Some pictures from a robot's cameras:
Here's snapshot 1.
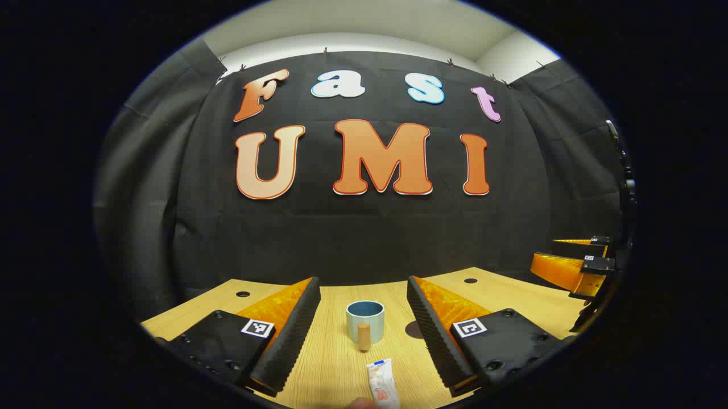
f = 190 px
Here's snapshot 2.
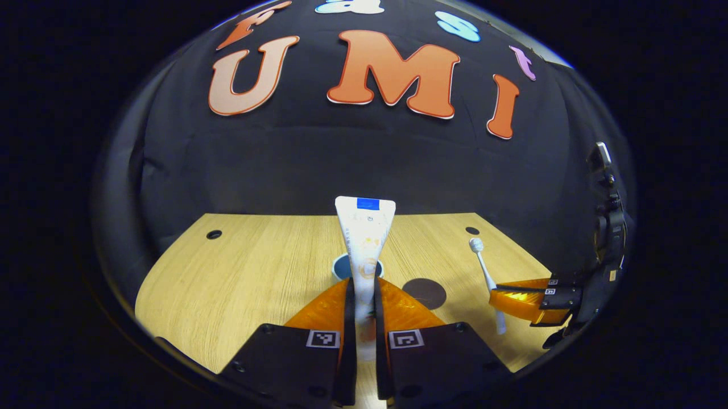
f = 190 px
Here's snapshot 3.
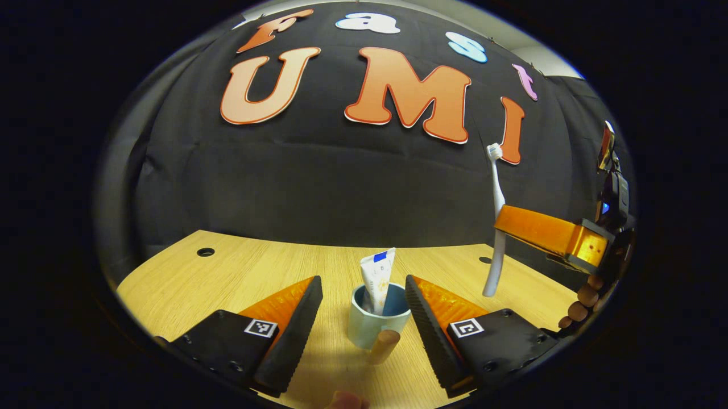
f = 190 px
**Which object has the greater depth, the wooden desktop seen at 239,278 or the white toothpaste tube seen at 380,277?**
wooden desktop

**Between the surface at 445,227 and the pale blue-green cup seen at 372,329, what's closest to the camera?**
pale blue-green cup seen at 372,329

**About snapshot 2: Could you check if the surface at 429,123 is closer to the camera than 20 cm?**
No.

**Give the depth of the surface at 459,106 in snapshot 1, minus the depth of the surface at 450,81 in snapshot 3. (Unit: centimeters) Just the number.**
27.9

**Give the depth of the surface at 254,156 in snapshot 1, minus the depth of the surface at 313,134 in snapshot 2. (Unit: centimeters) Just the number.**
16.7

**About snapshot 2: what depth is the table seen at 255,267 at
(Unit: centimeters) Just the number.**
35.6

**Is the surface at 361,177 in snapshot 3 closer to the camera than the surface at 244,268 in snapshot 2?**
No.

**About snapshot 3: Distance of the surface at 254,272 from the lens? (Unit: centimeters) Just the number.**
34.5

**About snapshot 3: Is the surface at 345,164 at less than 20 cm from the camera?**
No.

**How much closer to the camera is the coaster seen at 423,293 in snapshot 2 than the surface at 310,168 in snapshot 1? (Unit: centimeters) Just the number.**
32.0

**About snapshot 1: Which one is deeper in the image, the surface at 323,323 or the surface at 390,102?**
surface at 390,102

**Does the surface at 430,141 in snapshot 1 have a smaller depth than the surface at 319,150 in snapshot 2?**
No.

